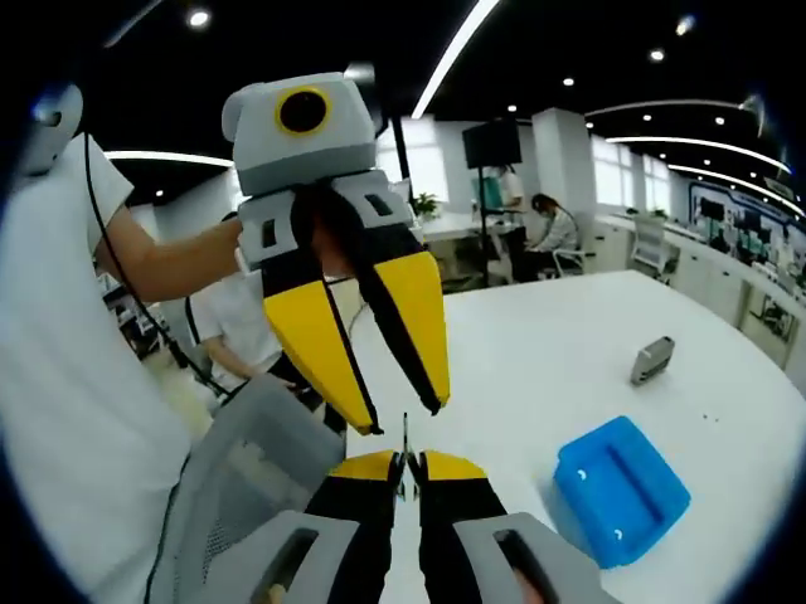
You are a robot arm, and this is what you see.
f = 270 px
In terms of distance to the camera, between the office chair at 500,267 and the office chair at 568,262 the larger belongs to the office chair at 500,267.
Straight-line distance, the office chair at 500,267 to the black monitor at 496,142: 1157 mm.
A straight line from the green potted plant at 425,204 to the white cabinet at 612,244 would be 2373 mm long.
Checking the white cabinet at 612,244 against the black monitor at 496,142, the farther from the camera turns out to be the white cabinet.
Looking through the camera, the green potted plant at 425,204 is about 3001 mm away.
